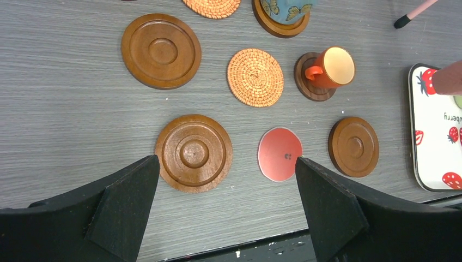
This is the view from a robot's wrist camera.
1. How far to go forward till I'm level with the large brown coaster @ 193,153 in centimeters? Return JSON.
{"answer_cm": 10.7}
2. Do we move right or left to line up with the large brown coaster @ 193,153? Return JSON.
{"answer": "left"}
